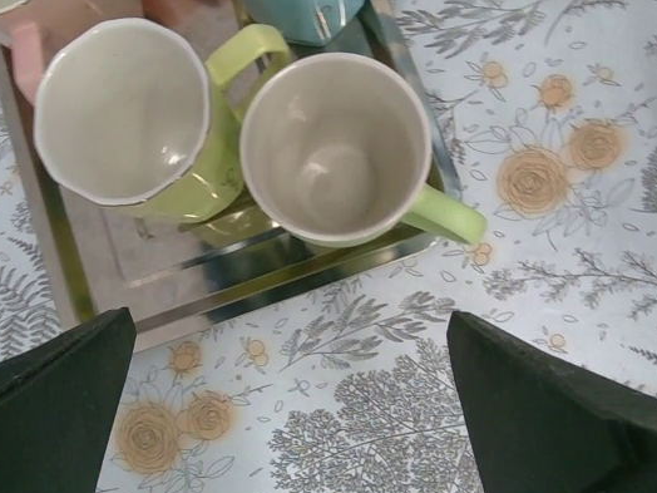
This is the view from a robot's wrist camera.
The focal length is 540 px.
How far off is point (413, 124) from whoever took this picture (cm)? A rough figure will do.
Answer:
24 cm
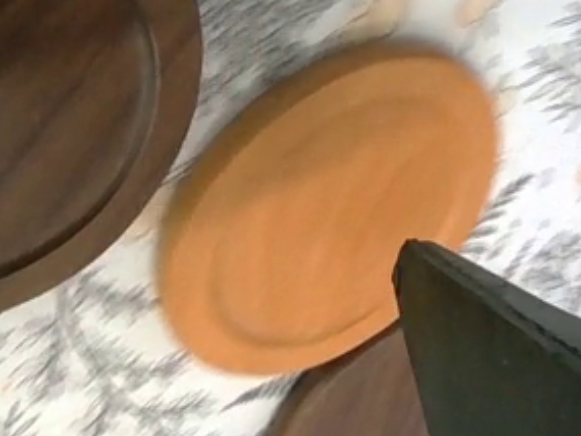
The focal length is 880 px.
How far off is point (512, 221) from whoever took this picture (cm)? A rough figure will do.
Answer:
26 cm
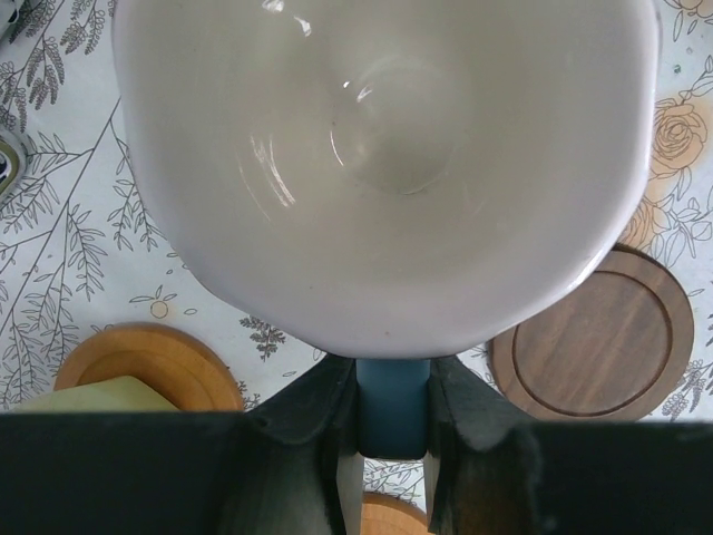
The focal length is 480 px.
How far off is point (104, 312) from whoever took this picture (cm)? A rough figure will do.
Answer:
23 cm
